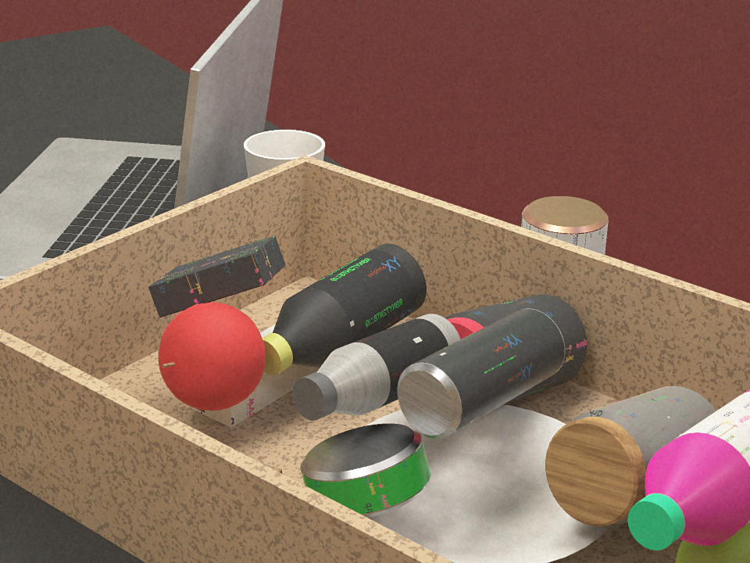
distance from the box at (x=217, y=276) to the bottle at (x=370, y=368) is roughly 0.157 meters
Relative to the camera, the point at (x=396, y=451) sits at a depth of 0.916 meters.
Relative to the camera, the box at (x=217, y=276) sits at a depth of 1.034 meters.
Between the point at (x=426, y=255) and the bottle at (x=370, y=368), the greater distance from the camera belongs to the point at (x=426, y=255).
